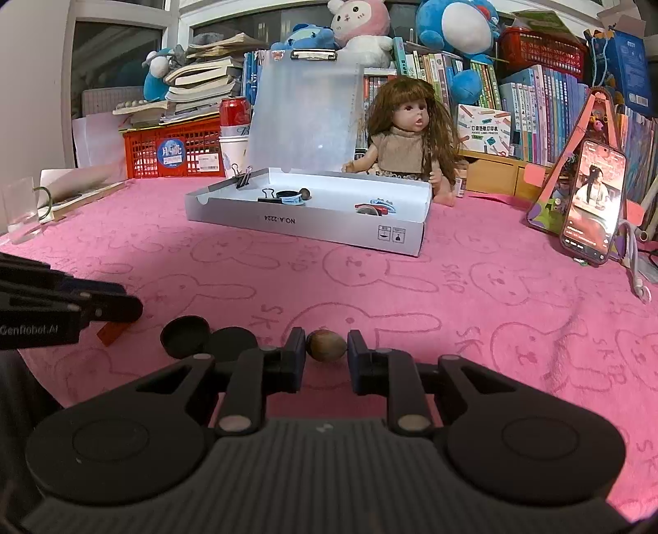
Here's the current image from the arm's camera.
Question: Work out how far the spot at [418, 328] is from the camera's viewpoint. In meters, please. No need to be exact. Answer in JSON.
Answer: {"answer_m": 0.20}

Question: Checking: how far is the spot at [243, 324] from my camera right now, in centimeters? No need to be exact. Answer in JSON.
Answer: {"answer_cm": 20}

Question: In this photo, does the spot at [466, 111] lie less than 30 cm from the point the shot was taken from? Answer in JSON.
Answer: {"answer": false}

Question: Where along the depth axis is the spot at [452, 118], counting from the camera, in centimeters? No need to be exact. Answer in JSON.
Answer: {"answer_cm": 55}

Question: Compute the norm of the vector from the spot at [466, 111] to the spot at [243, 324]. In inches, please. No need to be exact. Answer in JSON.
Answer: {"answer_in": 23}

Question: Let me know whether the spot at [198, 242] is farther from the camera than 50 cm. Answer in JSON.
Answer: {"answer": false}

